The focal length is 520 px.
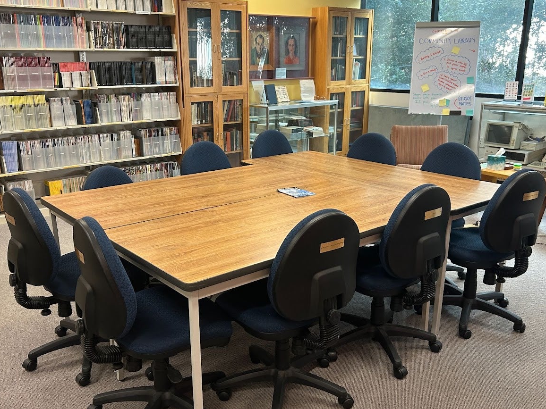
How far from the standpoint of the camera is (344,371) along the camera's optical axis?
103 inches

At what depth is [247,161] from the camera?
4173mm

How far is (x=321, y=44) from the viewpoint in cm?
690

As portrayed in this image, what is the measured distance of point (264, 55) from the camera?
21.3 ft

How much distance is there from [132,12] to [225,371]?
12.8 feet

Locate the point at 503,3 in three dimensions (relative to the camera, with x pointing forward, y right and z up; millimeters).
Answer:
(6301, 2788, 2438)

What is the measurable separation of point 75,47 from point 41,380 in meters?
3.43

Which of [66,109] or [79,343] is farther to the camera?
[66,109]

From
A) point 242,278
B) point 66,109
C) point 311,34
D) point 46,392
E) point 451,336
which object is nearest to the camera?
point 242,278

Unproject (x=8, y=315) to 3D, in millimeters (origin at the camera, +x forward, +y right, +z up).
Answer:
(3148, -1620, -682)

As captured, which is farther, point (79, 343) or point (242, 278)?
point (79, 343)

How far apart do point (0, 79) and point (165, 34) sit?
1667 millimetres

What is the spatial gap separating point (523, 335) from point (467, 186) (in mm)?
941

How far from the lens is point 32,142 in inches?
191

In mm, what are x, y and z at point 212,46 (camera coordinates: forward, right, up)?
(5663, -665, 1732)

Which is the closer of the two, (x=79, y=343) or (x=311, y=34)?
(x=79, y=343)

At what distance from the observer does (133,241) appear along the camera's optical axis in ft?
7.36

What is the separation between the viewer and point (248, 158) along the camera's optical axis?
6262 millimetres

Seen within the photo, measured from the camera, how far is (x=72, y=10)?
4935 mm

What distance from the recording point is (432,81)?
610 cm

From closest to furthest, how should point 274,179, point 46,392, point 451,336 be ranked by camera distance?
point 46,392, point 451,336, point 274,179

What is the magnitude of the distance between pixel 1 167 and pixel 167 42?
2069 millimetres

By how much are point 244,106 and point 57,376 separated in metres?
4.15
